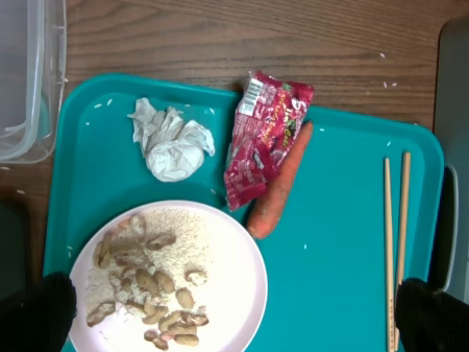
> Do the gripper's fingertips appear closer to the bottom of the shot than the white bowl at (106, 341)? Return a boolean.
false
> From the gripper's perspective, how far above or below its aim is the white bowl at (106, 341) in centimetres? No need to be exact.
down: 21 centimeters
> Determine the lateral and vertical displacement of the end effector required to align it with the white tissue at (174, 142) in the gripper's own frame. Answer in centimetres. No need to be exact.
left: 5 centimeters, down: 4 centimeters
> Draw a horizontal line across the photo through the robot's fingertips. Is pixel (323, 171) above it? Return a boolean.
true
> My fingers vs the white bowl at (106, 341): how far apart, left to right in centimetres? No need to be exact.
left: 12 centimeters
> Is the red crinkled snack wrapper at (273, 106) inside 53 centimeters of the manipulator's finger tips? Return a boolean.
true
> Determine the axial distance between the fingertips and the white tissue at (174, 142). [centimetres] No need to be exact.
21 centimeters
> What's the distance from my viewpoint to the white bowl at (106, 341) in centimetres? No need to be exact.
32 centimeters
